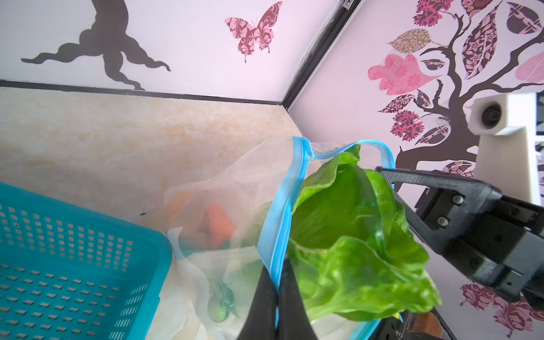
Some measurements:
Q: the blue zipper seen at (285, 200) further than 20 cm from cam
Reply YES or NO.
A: NO
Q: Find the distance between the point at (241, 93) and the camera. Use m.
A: ~0.712 m
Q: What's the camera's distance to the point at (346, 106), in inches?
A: ~27.2 in
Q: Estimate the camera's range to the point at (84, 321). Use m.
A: ~0.242 m
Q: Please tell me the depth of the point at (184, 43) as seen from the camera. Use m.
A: ~0.490 m
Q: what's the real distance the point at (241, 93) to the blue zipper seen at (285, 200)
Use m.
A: ~0.681 m
